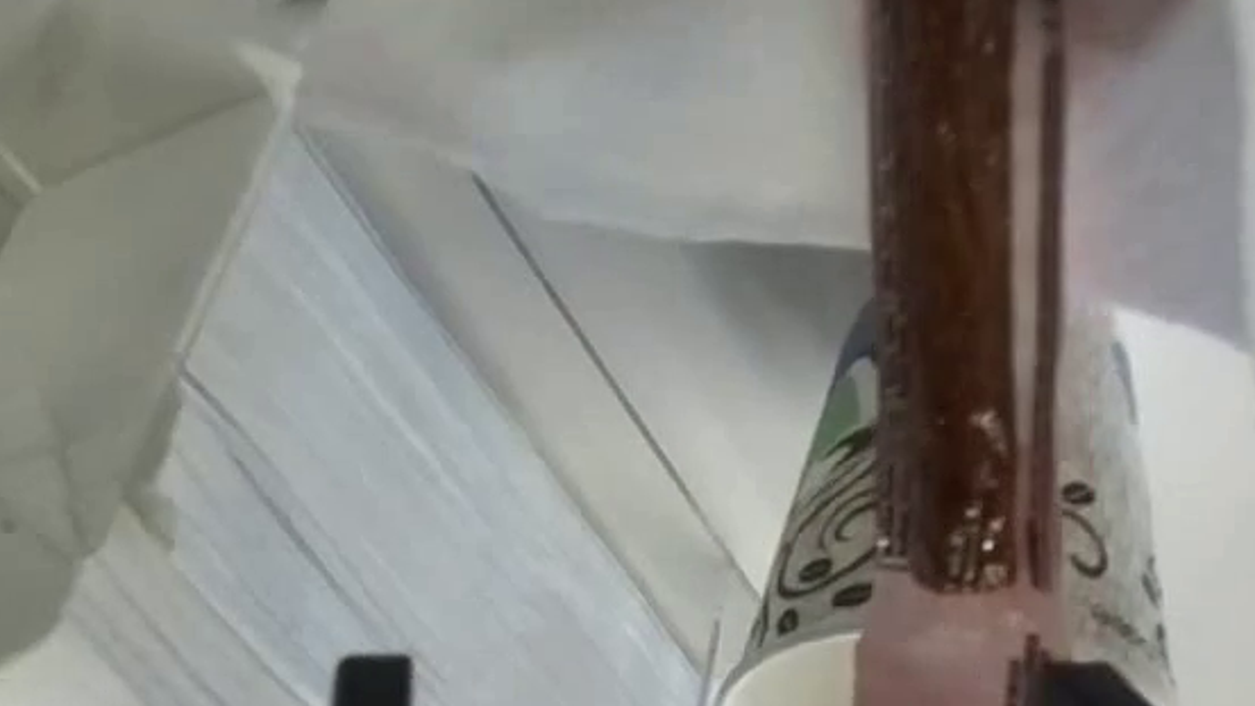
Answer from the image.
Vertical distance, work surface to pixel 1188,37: 10.9 cm.
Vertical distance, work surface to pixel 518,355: 0.0 cm.
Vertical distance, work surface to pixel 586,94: 9.8 cm.
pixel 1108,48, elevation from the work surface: 10.8 cm.
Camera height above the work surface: 29.0 cm.
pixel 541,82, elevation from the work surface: 9.7 cm.
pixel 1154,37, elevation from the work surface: 10.8 cm.
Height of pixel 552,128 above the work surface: 10.0 cm.
